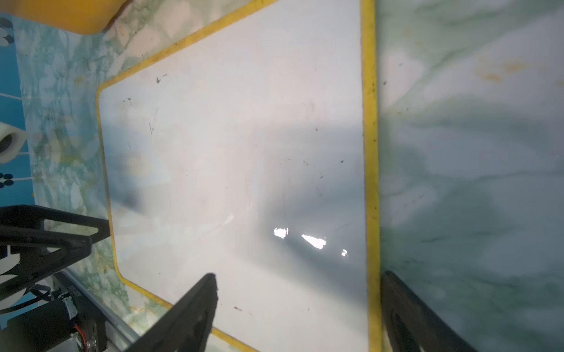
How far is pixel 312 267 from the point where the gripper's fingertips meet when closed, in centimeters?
2.3

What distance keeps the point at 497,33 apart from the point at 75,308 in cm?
52.8

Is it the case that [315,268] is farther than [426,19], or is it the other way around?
[315,268]

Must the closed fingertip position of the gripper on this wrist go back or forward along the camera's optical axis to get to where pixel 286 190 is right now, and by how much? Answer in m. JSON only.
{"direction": "forward", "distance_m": 0.023}

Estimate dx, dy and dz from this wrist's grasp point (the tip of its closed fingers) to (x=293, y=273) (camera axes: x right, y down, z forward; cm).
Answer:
(0.1, 0.7, 2.6)

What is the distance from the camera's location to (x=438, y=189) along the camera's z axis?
0.085 metres

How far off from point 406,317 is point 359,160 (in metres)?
0.061

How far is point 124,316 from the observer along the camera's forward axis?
236mm

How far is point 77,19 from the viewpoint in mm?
174

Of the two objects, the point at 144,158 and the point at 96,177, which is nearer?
the point at 144,158

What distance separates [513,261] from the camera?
2.98 inches

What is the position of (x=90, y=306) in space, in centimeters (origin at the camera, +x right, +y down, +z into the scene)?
(-28.6, 17.7, 28.1)

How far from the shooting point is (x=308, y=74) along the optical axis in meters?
0.105

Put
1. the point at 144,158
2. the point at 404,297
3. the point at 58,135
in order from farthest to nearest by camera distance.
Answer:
the point at 58,135 → the point at 144,158 → the point at 404,297

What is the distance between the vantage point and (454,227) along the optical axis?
8.3 centimetres

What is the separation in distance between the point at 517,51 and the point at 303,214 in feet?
0.350

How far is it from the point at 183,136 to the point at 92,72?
0.173 meters

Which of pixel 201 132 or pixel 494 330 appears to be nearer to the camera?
pixel 494 330

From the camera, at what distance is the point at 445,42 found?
79 millimetres

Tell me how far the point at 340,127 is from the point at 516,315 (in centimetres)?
9.9

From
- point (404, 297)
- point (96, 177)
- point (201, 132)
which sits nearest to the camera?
point (404, 297)

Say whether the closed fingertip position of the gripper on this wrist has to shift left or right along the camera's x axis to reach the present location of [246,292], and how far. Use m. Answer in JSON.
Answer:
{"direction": "left", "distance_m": 0.032}

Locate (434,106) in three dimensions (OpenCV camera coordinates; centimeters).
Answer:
(6.0, -2.6, 8.3)

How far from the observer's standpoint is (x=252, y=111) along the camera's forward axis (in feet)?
0.406

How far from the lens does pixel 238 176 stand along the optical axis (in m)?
0.133

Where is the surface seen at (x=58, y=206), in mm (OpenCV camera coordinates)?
(-378, 52, 320)

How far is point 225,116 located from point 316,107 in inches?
2.60
